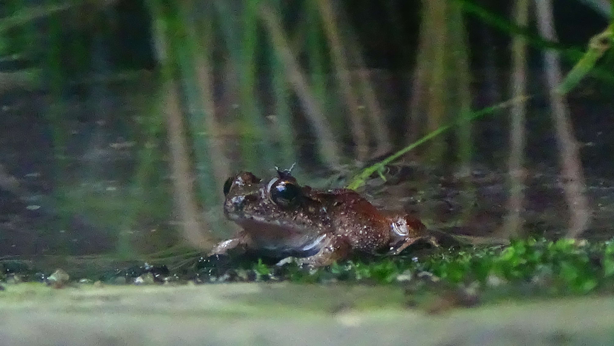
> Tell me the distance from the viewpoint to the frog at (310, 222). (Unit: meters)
0.155
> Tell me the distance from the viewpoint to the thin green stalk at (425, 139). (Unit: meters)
0.168
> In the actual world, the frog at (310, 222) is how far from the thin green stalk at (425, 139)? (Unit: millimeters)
35
